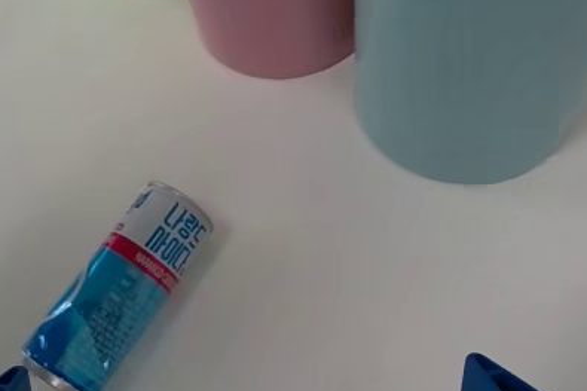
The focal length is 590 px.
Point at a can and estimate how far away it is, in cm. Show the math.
Location: (92, 329)
Opposite edges: (51, 383), (187, 198)
Span in pixels = √((187 - 51)² + (383 - 198)²) = 230 px
Physical span ≈ 13.1 cm
Depth = focal length × physical span / span in pixels = 590 × 13.1 / 230 = 33.6 cm
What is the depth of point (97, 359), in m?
0.33
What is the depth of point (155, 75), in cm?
48.4
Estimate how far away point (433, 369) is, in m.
0.34
